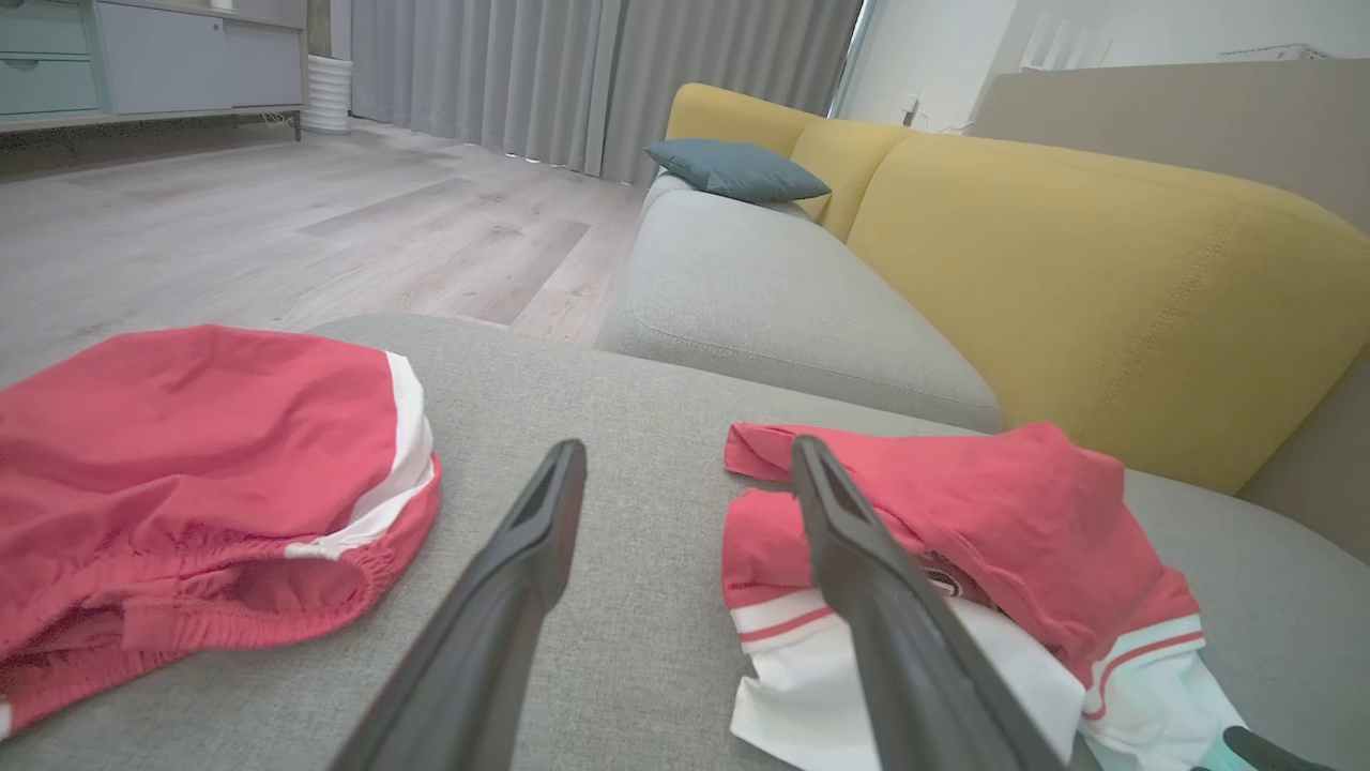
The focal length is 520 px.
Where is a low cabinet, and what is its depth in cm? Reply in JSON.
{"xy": [140, 58], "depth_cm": 154.7}
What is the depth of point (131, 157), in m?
1.689
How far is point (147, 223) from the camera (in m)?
1.299
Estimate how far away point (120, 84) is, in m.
1.510
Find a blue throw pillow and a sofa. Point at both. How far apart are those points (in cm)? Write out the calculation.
Blue throw pillow: pixel (736, 170), depth ~ 160.7 cm
Sofa: pixel (772, 310), depth ~ 71.6 cm
Offset across the image ~ 60.3 cm
Depth offset = 160.7 - 71.6 = 89.1 cm
Straight-line distance = sqrt(offset across the image**2 + depth offset**2) = sqrt(60.3**2 + 89.1**2) = 107.6 cm
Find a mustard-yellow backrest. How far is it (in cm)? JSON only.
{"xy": [1081, 288], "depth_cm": 67.5}
